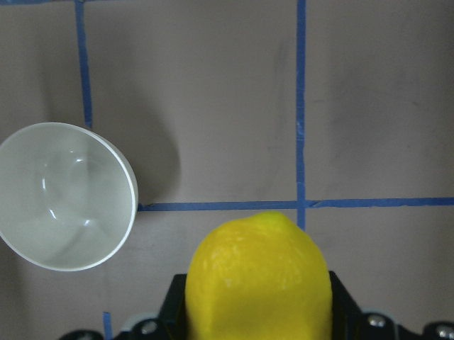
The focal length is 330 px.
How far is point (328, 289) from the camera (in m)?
0.135
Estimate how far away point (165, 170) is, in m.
0.391
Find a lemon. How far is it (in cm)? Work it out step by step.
Location: (259, 283)
Endpoints: (187, 275), (328, 275)
Size in pixels = 328 - 187 = 141 px
Actual size: about 6.3 cm
Distance from the camera = focal length * actual size / size in pixels = 330 * 6.3 / 141 = 14.7 cm
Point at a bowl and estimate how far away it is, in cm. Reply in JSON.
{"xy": [68, 183], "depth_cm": 39.9}
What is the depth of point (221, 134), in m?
0.382
